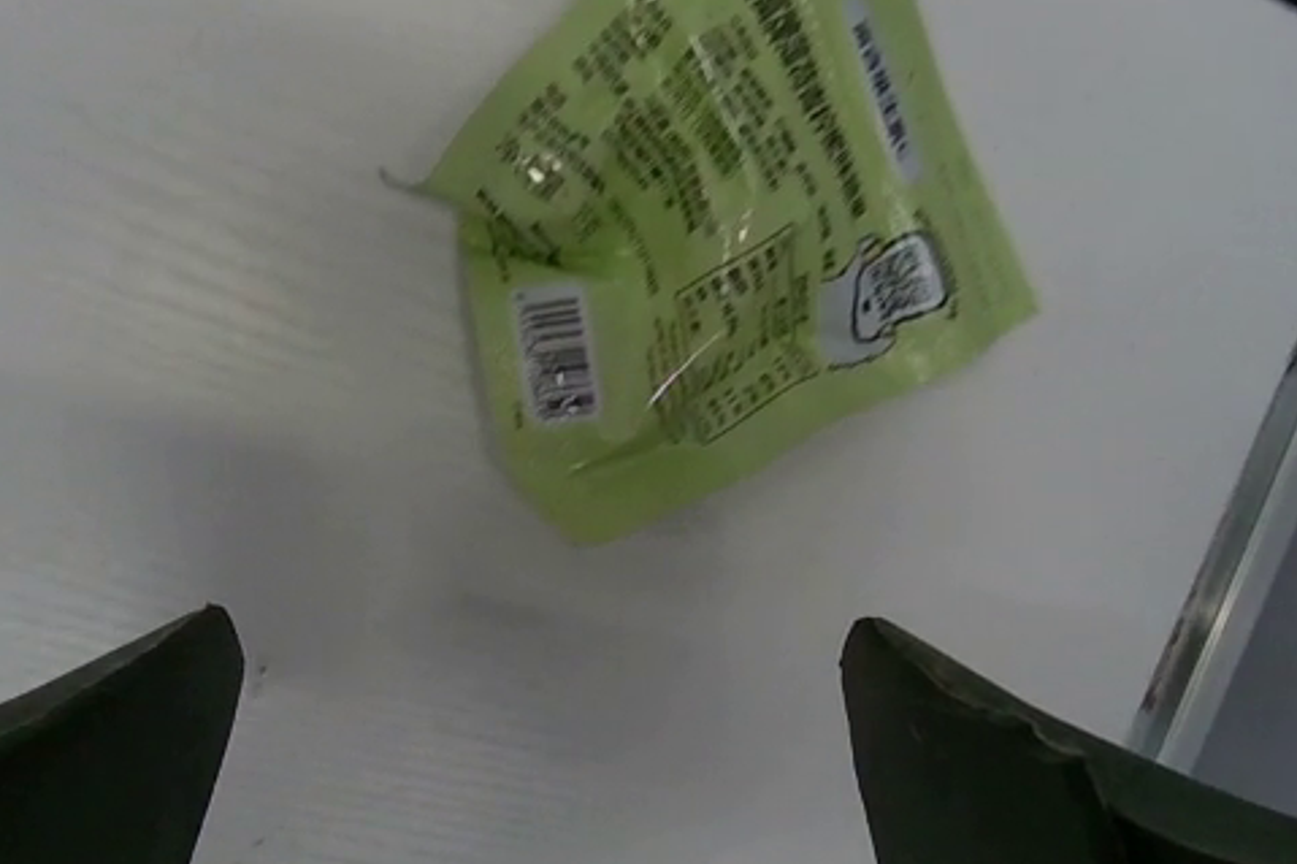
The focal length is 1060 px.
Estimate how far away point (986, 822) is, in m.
0.099
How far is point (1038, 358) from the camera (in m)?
0.198
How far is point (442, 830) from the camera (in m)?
0.196
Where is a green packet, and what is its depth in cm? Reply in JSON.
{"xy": [735, 239], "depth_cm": 16.6}
